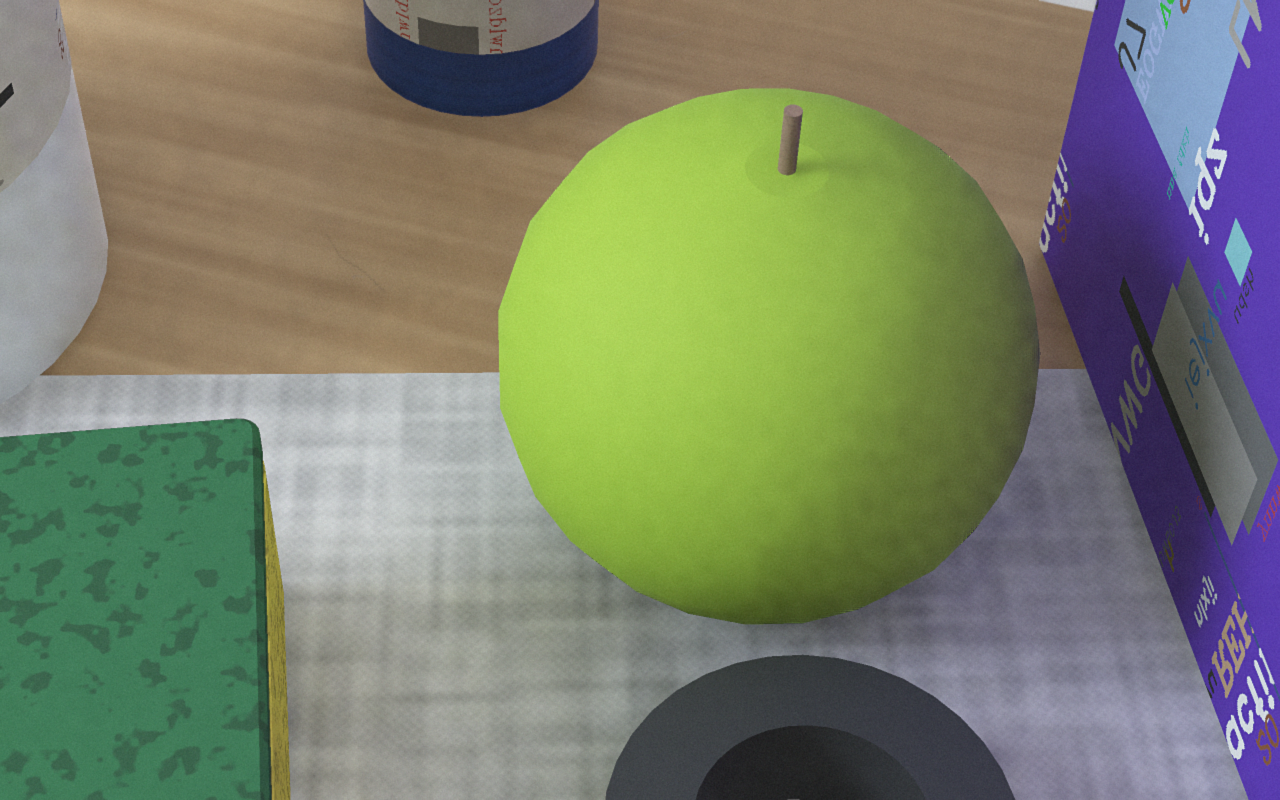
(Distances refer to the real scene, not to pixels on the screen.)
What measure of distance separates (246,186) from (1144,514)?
17.0 centimetres

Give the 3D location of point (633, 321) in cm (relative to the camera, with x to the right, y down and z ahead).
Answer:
(-0.1, -1.0, 28.0)

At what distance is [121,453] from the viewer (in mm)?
292

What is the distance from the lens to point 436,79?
1.308 feet

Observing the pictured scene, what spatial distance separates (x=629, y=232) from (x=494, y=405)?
0.251 feet

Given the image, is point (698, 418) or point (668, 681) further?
point (668, 681)

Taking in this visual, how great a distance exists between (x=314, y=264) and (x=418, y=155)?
34 mm

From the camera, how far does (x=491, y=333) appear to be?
0.366 meters

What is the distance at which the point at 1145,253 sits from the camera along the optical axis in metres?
0.330

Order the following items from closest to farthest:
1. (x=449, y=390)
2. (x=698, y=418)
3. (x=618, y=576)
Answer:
(x=698, y=418), (x=618, y=576), (x=449, y=390)

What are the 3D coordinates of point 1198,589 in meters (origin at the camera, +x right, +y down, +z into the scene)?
(0.084, 0.028, 0.319)

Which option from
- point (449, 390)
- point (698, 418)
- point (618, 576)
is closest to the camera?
point (698, 418)

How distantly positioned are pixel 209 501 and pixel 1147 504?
0.148 meters

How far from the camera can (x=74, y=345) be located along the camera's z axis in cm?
36.0

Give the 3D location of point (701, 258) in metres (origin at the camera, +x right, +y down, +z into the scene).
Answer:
(0.008, -0.019, 0.279)

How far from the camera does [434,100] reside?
40.3 centimetres

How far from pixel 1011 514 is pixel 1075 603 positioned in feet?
0.063

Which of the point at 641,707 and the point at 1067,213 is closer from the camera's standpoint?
the point at 641,707

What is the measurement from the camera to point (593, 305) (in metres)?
0.284

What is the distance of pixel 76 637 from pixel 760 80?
0.639 feet

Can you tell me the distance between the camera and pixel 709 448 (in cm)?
27.7

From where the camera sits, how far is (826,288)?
276 mm
